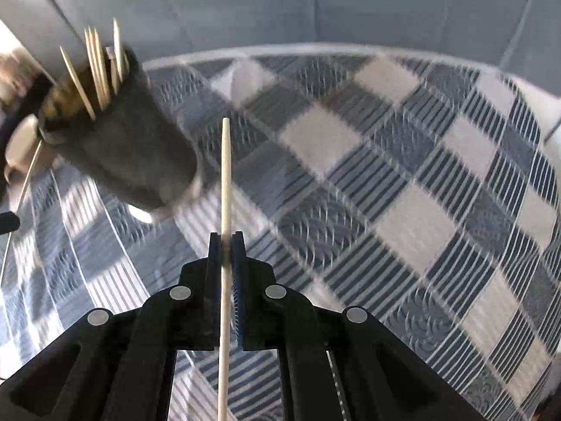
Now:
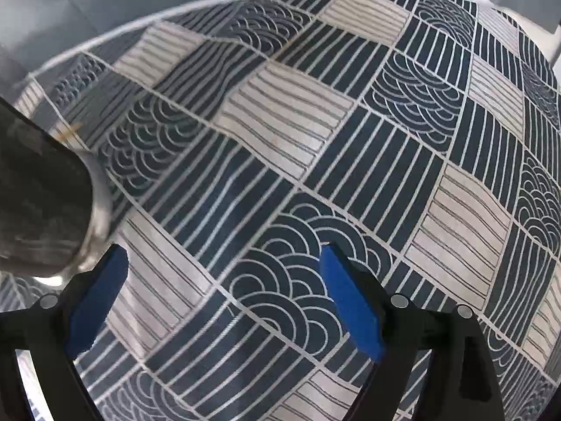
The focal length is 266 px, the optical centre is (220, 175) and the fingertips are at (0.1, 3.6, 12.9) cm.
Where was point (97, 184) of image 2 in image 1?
[199, 161]
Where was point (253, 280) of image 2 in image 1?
[288, 227]
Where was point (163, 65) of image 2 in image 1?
[246, 91]
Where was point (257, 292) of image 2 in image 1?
[289, 234]
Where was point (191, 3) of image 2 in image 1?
[267, 46]
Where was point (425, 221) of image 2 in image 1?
[391, 213]
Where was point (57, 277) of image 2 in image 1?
[149, 213]
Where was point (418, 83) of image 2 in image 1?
[408, 129]
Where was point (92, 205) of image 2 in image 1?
[195, 173]
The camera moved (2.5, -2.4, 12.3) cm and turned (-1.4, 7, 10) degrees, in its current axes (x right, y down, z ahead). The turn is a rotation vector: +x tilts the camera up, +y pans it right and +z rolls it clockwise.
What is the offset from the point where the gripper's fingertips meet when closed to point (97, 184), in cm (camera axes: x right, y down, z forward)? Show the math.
Match in image 1: (199, 161)
Lens distortion: too large to triangulate
Depth by eye ≈ 18.1 cm
Right of the camera ≈ -9.0 cm
Down from the camera ≈ 0.7 cm
Offset = (right, down, depth) − fingertips = (-9.0, 0.7, 18.1) − (0.1, 3.6, 12.9) = (-9.1, -2.9, 5.2) cm
Between the fingers? no
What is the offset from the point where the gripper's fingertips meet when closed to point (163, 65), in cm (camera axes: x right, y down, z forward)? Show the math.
Match in image 1: (246, 91)
Lens distortion: too large to triangulate
Depth by eye ≈ 22.4 cm
Right of the camera ≈ -5.2 cm
Down from the camera ≈ -10.0 cm
Offset = (right, down, depth) − fingertips = (-5.2, -10.0, 22.4) − (0.1, 3.6, 12.9) = (-5.3, -13.6, 9.5) cm
Between the fingers? no
